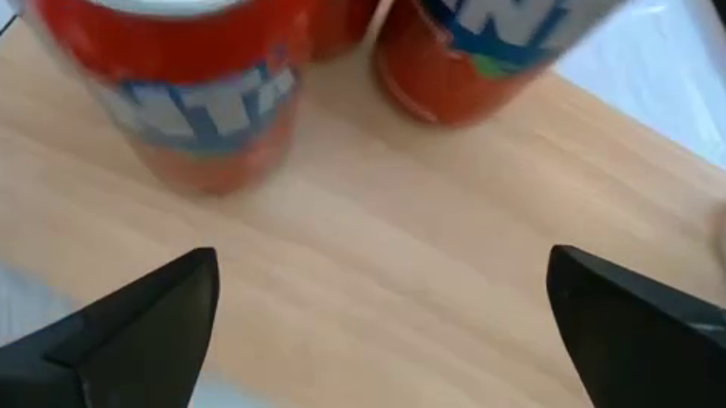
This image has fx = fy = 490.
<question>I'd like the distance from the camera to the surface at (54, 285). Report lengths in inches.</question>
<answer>7.3</answer>
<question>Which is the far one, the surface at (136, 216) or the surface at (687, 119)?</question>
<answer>surface at (687, 119)</answer>
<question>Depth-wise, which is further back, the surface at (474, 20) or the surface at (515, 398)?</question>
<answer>surface at (515, 398)</answer>
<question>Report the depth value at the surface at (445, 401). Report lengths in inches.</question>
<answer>8.3</answer>
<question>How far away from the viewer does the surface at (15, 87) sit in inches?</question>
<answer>7.6</answer>
